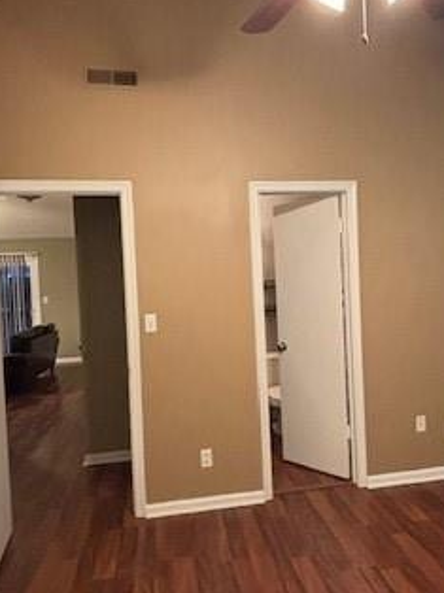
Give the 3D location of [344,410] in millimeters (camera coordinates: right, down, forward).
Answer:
(827, 758, 3415)

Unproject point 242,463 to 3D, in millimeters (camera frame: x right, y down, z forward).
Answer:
(143, 1047, 3276)

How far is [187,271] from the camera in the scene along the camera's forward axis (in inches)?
126

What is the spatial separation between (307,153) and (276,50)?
651 millimetres

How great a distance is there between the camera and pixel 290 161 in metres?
3.22

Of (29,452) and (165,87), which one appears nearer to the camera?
(165,87)

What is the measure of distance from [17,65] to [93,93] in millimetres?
422

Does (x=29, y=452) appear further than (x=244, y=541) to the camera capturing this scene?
Yes

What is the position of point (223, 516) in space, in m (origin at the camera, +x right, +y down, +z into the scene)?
(0.02, 1.32, 3.16)

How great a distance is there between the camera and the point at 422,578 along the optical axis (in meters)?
2.37

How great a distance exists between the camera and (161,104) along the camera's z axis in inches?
123

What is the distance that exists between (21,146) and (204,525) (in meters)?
2.42

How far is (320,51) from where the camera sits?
10.5 ft

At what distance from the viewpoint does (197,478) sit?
10.7 ft

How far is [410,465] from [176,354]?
68.1 inches

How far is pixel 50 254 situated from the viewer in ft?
32.9

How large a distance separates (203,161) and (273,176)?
0.44 m

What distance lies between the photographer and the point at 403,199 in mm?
3316

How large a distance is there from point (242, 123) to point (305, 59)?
0.57m

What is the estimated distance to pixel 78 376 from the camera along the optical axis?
8.52 metres

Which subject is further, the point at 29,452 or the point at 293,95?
the point at 29,452

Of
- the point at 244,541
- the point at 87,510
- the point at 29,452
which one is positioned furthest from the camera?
the point at 29,452

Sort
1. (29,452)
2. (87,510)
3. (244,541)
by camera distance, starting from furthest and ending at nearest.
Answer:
(29,452) > (87,510) > (244,541)
